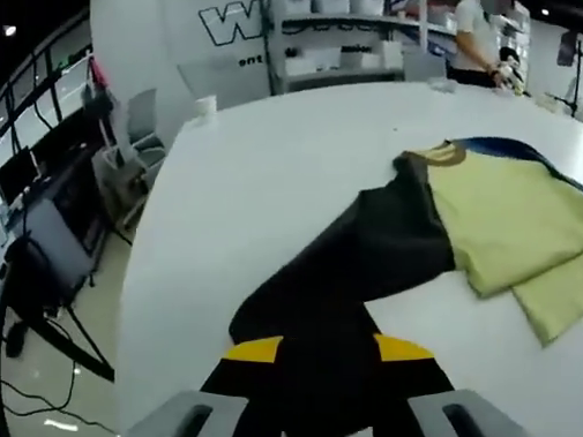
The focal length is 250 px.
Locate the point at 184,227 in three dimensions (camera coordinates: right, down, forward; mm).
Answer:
(-139, 11, 296)

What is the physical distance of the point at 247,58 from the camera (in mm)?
2078

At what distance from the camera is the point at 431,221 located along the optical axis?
217 millimetres

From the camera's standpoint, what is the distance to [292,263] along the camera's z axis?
0.205 m

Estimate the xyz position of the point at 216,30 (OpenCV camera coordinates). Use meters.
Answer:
(-0.812, -1.834, 1.805)

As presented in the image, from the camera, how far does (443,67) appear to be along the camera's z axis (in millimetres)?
1631

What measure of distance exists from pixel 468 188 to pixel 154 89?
200.2 centimetres

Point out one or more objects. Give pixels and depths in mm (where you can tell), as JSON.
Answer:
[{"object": "person", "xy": [477, 38]}, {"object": "white table", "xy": [252, 182], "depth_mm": 351}, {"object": "black sleeve", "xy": [379, 251], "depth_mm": 205}]

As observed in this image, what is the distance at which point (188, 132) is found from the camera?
694mm

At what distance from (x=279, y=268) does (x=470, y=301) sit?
0.170m

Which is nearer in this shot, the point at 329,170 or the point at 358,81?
the point at 329,170

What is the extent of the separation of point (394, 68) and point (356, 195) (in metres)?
2.390

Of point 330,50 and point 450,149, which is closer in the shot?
point 450,149

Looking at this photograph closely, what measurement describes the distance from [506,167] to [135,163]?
6.897 ft

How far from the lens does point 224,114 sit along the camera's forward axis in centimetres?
77.5

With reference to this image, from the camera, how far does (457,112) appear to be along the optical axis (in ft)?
1.758

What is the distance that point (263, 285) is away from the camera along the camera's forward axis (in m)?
0.189

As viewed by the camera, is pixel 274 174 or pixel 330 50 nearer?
pixel 274 174
